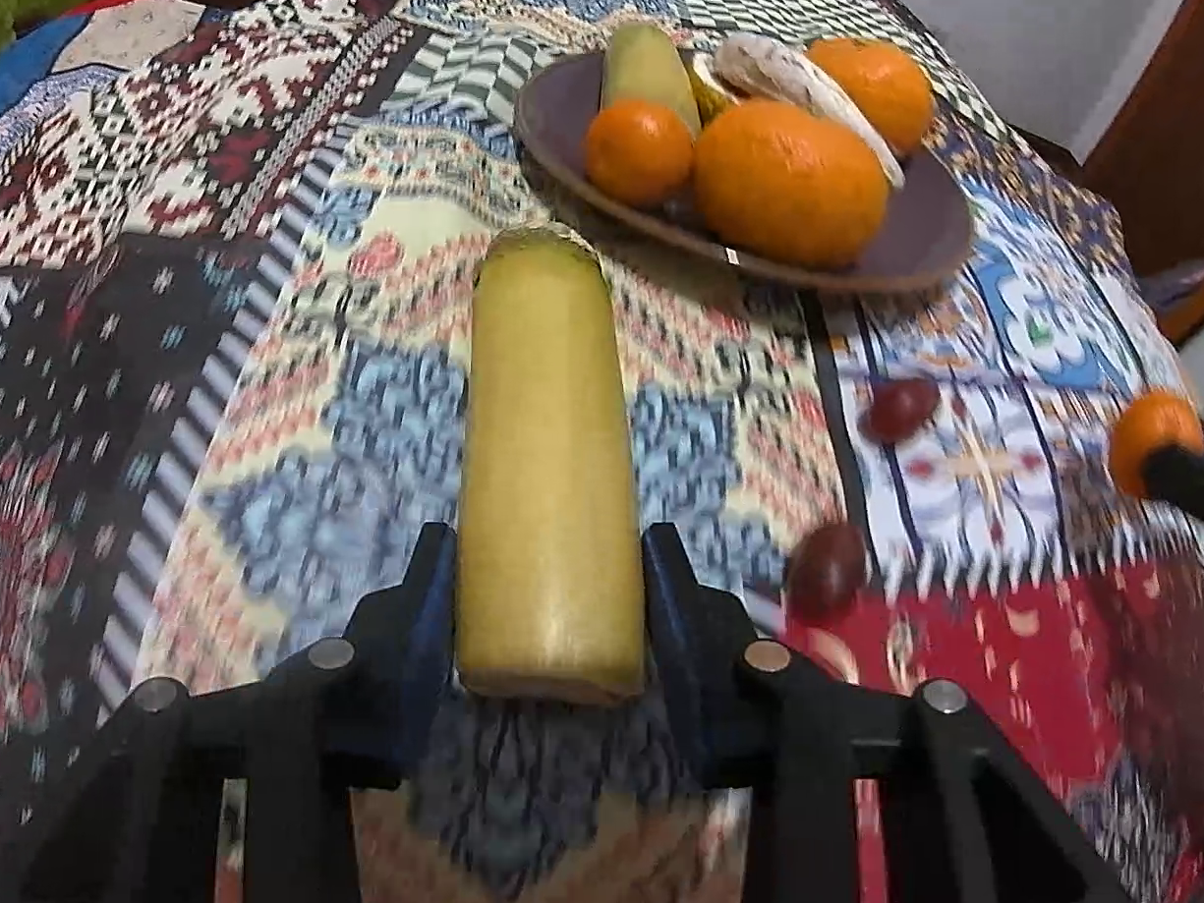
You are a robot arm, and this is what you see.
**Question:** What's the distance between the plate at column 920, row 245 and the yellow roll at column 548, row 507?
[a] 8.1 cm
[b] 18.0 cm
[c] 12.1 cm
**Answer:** b

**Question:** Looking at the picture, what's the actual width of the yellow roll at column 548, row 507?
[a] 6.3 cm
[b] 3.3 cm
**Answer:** b

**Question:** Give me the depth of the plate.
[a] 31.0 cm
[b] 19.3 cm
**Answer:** b

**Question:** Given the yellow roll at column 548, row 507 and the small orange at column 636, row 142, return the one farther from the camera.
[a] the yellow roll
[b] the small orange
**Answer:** b

